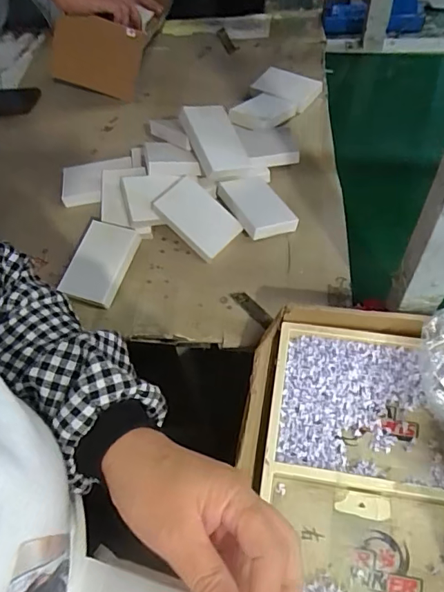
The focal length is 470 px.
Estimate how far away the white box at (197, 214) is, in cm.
66.1
